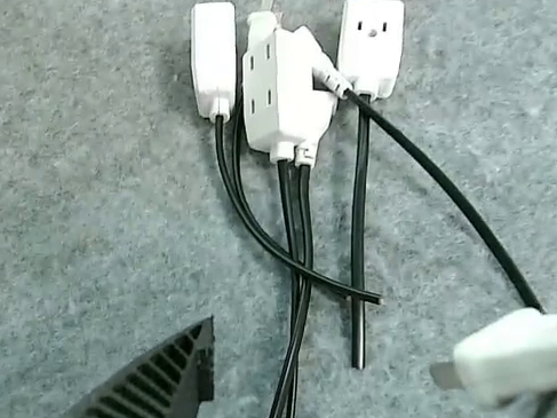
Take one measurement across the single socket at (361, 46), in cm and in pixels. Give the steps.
True span ~ 3.0 cm
Endpoints: (339, 45), (402, 50)
Span in pixels = sqrt((402 - 339)**2 + (50 - 45)**2) = 63 px
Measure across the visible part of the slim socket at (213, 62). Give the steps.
True span ~ 2.1 cm
Endpoints: (190, 62), (236, 62)
Span in pixels = 236 - 190 = 46 px
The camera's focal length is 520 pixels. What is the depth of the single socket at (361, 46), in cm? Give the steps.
Depth = focal length * true span / span in pixels = 520 * 3.0 / 63 = 24.8 cm
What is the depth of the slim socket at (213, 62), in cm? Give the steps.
Depth = focal length * true span / span in pixels = 520 * 2.1 / 46 = 23.7 cm
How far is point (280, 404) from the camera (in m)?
0.195
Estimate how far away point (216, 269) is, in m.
0.226
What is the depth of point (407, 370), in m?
0.203
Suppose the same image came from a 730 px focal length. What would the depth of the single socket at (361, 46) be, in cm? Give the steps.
Depth = focal length * true span / span in pixels = 730 * 3.0 / 63 = 34.8 cm
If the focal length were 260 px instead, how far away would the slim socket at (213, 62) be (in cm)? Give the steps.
Depth = focal length * true span / span in pixels = 260 * 2.1 / 46 = 11.9 cm
